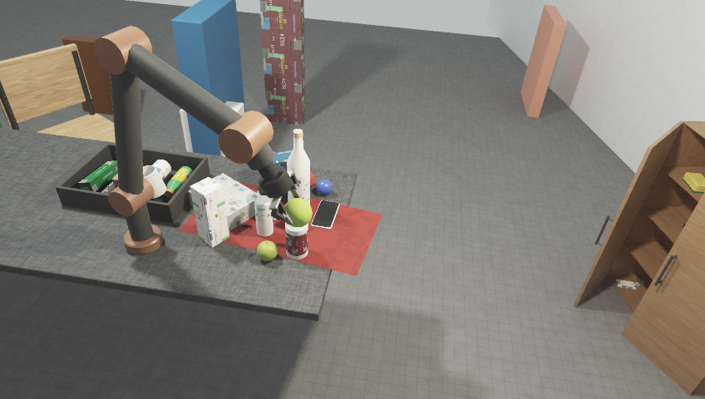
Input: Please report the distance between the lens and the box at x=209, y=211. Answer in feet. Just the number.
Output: 4.9
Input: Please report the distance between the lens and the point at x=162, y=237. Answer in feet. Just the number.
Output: 5.1
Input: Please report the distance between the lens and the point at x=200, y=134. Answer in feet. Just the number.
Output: 9.2
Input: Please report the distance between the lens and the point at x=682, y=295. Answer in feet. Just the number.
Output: 6.5
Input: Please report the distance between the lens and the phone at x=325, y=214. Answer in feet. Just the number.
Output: 5.6
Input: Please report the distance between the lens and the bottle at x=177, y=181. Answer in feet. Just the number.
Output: 5.7
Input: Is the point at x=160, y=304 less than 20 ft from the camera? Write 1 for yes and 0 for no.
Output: 1
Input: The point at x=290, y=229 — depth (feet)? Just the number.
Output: 4.8
